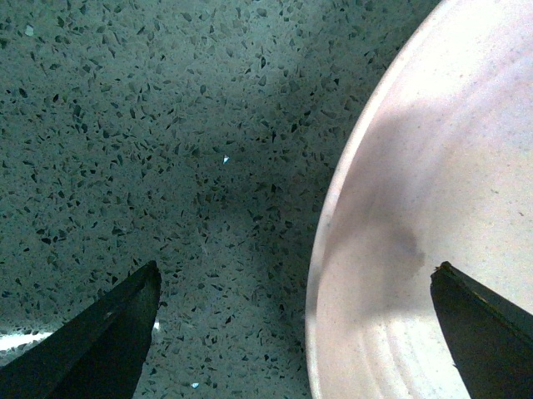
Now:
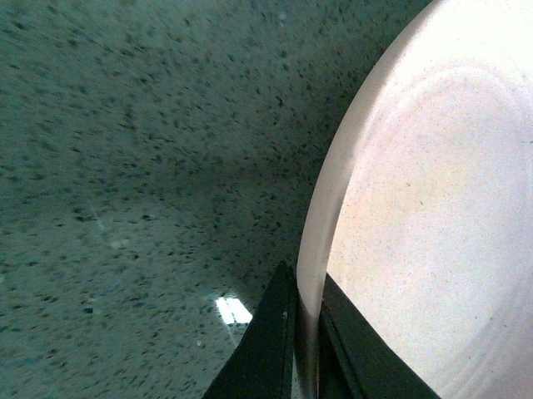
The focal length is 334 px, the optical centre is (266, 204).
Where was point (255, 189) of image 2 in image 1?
[237, 181]
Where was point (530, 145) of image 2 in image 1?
out of view
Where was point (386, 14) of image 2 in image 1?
out of view
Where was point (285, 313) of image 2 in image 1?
on the gripper
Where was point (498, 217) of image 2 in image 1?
out of view
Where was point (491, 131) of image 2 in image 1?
out of view
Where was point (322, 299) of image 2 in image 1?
on the gripper
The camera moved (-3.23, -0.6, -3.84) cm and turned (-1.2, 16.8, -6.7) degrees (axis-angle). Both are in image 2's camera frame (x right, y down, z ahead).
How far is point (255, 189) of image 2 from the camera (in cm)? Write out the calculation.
In image 1: (237, 181)
Lens distortion: small
Corrected for the turn = (237, 181) rotated by (1.2, -16.8, 6.7) degrees = (136, 163)
Parallax in x = 136 - 255 = -119 px
Pixels from centre = 136 - 266 = -130 px
Depth = (focal length · move right - pixels from centre · move ahead) / parallax = (334 · (-3.23) - (-130) · (-3.84)) / (-119) = (-1078.82 - 499.2) / (-119) = -1578.02 / (-119) = 13.3 cm
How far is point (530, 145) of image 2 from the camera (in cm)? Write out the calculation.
In image 1: out of view, so can't triangulate
Depth ≈ 15.9 cm
